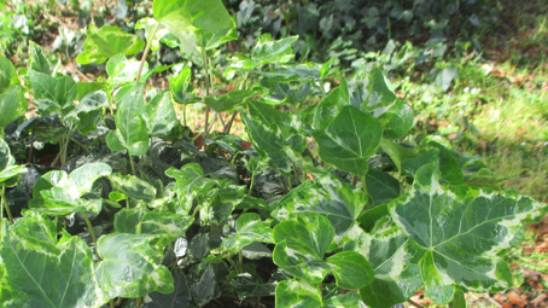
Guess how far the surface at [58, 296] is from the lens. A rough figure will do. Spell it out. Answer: forty-four centimetres
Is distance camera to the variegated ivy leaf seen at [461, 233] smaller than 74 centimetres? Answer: yes
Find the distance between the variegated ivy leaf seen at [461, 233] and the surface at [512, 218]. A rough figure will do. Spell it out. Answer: three centimetres
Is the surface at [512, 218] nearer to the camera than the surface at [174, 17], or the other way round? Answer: the surface at [512, 218]
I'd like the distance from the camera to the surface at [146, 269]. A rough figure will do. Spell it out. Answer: forty-three centimetres
